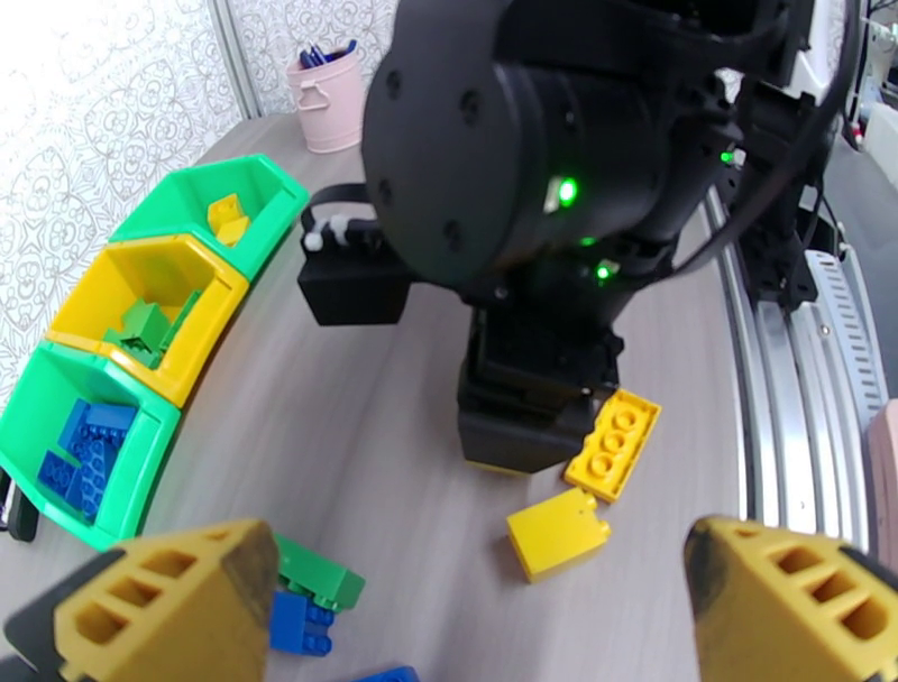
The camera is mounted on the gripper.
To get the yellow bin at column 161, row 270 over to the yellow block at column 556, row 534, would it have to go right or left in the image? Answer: right
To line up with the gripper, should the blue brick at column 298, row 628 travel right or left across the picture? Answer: right
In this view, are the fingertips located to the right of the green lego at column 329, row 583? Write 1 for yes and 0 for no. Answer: 1
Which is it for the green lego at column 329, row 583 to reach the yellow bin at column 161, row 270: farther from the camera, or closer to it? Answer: farther
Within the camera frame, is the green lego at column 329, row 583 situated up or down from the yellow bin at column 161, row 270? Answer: down
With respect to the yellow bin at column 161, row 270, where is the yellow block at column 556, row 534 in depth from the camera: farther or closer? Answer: closer
